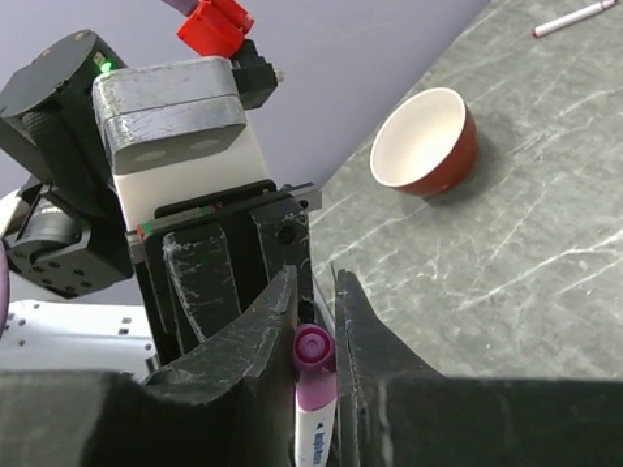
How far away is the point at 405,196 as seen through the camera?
575 millimetres

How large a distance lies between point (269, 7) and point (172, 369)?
0.594 metres

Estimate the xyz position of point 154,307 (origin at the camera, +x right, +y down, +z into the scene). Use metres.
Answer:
(-0.064, 0.030, 0.212)

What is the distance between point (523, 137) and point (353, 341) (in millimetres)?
459

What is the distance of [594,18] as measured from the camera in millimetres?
491

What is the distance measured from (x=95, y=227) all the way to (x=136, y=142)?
0.148 meters

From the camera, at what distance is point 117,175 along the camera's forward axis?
0.592ft

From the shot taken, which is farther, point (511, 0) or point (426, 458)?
point (511, 0)

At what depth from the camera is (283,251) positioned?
0.196m

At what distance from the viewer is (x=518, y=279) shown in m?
0.423

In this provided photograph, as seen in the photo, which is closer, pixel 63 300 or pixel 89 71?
pixel 89 71

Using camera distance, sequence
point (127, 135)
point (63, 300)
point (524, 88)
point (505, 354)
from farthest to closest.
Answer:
point (524, 88), point (505, 354), point (63, 300), point (127, 135)

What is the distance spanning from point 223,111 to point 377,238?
0.435m

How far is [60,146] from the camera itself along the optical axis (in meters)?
0.226

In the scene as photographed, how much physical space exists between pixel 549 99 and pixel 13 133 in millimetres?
454

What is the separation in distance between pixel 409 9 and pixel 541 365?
47.1 cm

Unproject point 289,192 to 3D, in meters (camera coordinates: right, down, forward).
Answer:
(-0.009, -0.017, 0.214)

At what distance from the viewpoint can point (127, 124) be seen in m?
0.147

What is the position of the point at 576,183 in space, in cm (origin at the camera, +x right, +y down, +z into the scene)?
(22.6, -4.3, 42.5)

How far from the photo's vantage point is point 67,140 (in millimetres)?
225

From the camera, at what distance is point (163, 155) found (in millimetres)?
174

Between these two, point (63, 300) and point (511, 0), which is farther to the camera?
point (511, 0)

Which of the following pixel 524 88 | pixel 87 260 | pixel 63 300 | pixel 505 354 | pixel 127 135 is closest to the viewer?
pixel 127 135
